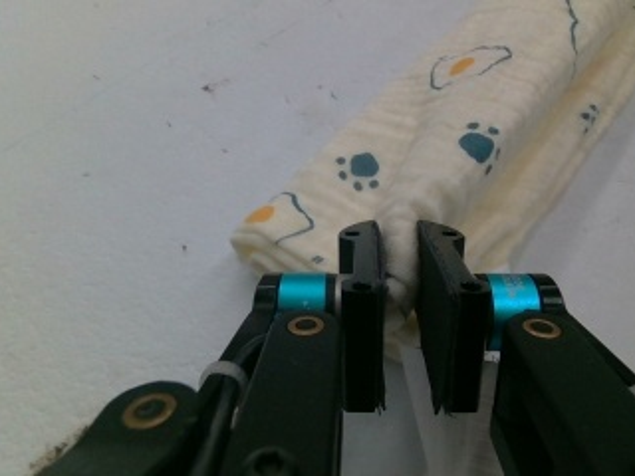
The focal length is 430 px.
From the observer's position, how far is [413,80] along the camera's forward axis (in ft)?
0.57

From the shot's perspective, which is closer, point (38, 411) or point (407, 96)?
point (38, 411)

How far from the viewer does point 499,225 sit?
0.14 meters

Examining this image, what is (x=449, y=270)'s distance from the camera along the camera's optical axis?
0.264ft

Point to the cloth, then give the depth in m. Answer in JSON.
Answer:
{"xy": [451, 139], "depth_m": 0.131}

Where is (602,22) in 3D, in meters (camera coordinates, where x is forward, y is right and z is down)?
(0.168, 0.119, -0.090)

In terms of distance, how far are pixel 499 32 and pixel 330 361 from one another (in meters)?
0.17

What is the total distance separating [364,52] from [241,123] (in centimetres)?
7.5

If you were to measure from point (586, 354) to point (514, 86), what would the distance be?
11.6 centimetres

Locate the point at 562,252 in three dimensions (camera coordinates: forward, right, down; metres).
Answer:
(0.140, 0.084, 0.005)

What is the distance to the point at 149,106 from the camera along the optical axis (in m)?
0.20

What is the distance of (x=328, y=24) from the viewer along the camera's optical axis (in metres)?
0.23

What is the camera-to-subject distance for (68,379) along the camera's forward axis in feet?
0.43

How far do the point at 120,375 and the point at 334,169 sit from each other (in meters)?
0.09

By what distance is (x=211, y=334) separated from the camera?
5.34 inches

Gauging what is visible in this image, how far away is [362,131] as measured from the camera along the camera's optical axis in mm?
161

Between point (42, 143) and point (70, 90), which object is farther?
point (70, 90)

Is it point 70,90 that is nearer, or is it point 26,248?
point 26,248
